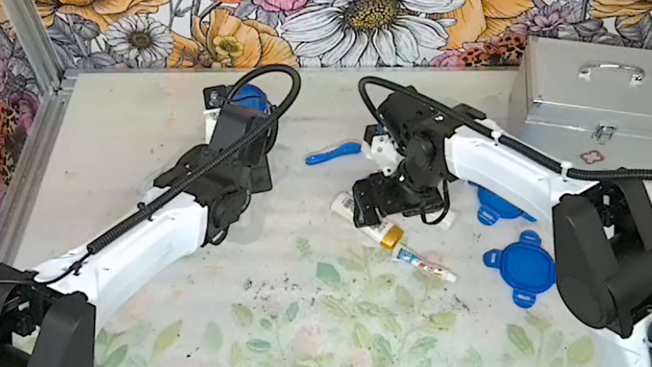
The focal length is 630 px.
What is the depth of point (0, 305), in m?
0.460
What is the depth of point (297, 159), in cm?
110.0
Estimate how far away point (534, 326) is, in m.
0.912
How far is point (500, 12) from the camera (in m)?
1.175
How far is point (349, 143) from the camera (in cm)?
111.9
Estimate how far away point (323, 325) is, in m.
0.916
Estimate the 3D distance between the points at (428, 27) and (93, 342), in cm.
88.8
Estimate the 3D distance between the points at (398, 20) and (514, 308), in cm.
55.3
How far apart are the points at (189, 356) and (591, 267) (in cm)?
57.3
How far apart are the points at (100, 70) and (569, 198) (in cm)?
98.3
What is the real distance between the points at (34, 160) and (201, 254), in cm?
39.6
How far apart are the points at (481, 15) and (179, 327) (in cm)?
75.8
